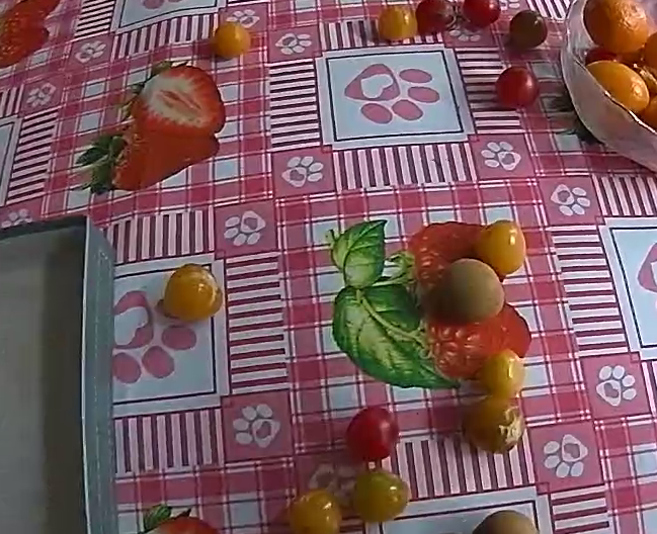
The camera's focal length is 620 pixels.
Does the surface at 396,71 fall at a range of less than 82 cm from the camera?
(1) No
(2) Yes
2
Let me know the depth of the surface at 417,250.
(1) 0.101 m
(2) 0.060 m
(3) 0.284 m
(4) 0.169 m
3
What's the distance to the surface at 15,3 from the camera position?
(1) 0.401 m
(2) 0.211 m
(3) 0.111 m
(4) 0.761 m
1
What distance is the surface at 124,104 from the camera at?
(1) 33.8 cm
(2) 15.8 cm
1
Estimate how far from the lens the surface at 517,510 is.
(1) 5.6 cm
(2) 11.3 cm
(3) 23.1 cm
3
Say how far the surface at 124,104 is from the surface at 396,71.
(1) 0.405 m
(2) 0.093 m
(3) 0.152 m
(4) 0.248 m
3
